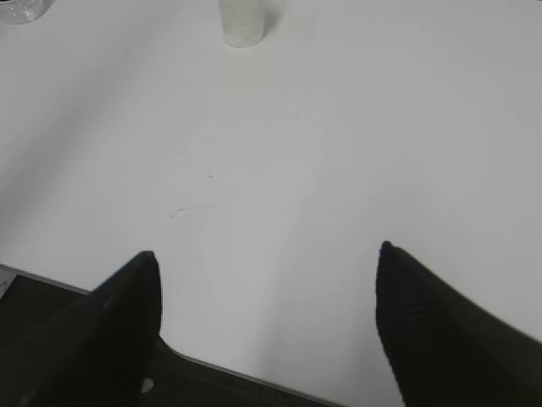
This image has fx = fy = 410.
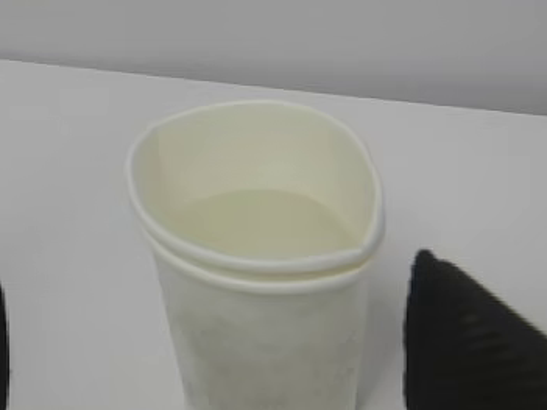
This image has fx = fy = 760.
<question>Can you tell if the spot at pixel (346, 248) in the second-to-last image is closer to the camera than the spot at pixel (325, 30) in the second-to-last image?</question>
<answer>yes</answer>
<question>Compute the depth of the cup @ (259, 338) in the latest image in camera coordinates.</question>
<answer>It's 19 cm away.</answer>
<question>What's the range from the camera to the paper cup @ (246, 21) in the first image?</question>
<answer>Somewhere near 50 cm.</answer>
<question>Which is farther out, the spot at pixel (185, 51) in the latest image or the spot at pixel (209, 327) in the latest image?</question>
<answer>The spot at pixel (185, 51) in the latest image is further.</answer>
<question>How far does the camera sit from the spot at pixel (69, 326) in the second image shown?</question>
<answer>It's 28 cm away.</answer>
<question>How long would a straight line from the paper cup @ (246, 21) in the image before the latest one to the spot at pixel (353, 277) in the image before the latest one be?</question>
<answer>approx 33 cm</answer>
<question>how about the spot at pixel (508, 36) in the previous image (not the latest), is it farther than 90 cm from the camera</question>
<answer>no</answer>
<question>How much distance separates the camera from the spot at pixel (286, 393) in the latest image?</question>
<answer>About 20 cm.</answer>
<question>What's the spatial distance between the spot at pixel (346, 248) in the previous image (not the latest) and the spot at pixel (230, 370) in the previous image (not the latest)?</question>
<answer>Roughly 14 cm.</answer>
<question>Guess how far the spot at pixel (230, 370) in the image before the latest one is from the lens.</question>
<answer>The spot at pixel (230, 370) in the image before the latest one sits about 31 cm away.</answer>
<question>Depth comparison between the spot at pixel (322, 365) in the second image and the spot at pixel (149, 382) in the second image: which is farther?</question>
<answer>Looks like the spot at pixel (149, 382) in the second image.</answer>
